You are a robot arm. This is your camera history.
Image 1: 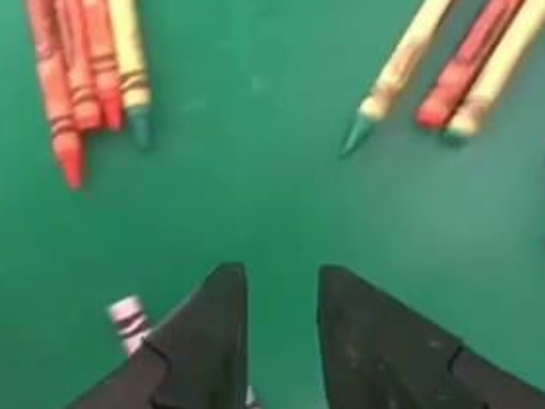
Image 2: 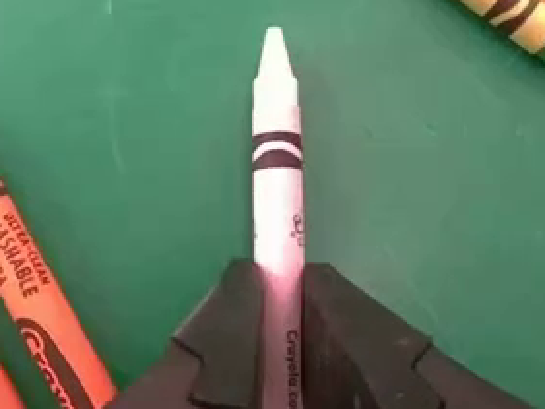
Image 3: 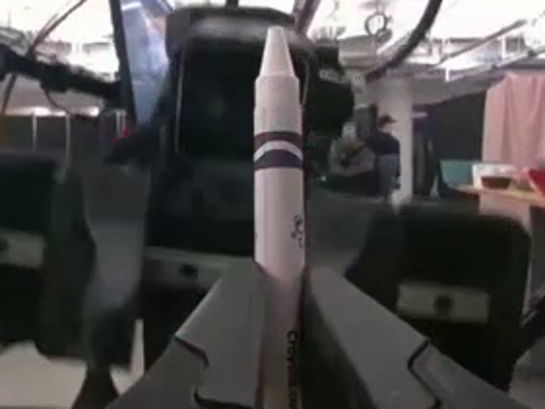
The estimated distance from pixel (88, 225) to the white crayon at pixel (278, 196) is 3 in.
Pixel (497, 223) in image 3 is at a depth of 8 in.
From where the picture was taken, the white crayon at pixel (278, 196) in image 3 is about 4 in away.
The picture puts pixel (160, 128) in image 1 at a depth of 8 in.
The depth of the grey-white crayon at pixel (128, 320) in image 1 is 8 in.
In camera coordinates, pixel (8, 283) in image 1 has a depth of 8 in.
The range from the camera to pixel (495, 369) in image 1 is 3 in.
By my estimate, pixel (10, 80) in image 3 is 41 in from the camera.
